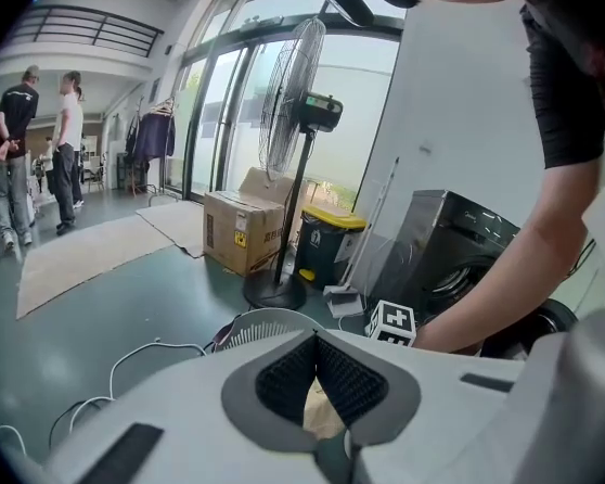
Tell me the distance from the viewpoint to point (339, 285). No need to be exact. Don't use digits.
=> one hundred ten centimetres
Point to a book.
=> not in view
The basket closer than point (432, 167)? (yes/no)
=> yes
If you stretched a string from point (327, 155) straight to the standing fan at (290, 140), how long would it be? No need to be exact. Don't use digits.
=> eighty-nine centimetres
